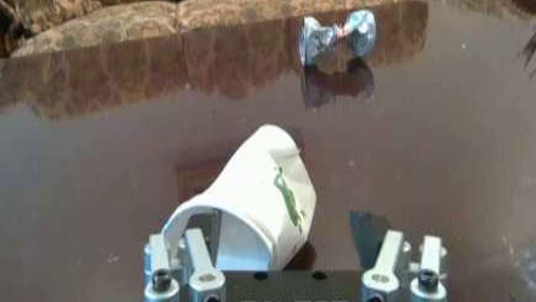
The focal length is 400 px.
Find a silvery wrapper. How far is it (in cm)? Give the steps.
Location: (320, 39)
Edge pixels: (299, 42), (375, 32)
Size in pixels = sqrt((375 - 299)^2 + (42 - 32)^2) = 77 px
Real size ≈ 11.1 cm
Depth = focal length * real size / size in pixels = 400 * 11.1 / 77 = 57.7 cm
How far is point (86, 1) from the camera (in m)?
1.52
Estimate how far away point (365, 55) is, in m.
0.59
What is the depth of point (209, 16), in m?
1.24
